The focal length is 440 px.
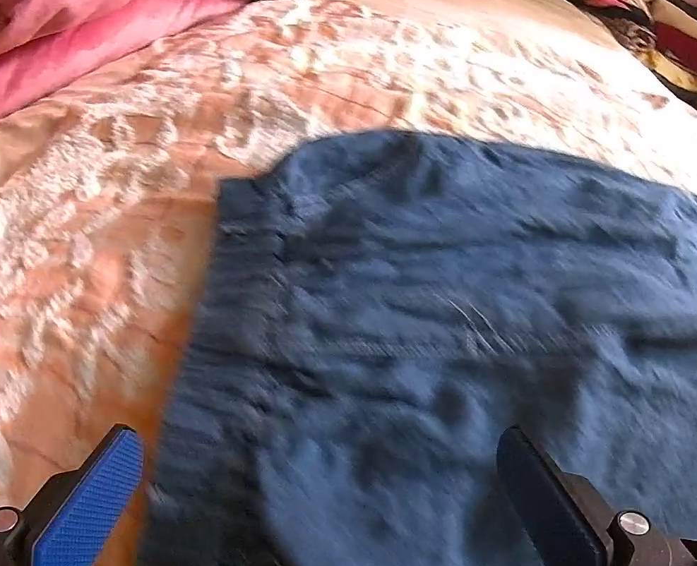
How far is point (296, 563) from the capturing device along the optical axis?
11.2 cm

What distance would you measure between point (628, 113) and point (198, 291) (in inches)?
22.24

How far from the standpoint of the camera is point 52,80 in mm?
336

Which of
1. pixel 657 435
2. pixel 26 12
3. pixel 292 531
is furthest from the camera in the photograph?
pixel 26 12

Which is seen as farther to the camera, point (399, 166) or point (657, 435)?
point (399, 166)

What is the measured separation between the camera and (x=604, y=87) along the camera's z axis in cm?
52.7

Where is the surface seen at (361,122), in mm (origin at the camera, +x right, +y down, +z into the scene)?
(11, -118, 306)

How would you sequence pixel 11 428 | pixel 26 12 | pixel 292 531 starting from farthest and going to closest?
pixel 26 12 > pixel 11 428 > pixel 292 531

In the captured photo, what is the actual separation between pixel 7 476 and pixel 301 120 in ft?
0.926

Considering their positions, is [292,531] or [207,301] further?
[207,301]

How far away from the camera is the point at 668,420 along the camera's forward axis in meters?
0.177

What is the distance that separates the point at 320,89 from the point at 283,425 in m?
0.269

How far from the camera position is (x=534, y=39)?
661 millimetres

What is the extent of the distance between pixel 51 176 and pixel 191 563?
0.266 meters

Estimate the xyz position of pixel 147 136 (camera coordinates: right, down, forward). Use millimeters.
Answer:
(-140, -107, 274)

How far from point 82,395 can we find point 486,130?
33.7 cm

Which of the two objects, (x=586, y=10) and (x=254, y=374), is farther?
(x=586, y=10)

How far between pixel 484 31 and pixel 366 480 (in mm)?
584

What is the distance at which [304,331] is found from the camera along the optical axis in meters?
0.169

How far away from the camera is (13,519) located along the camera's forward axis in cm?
5.4

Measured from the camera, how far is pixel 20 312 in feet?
0.570

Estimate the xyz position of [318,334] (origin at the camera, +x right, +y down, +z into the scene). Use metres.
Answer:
(-0.012, 0.020, 0.170)

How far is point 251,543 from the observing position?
0.390 ft
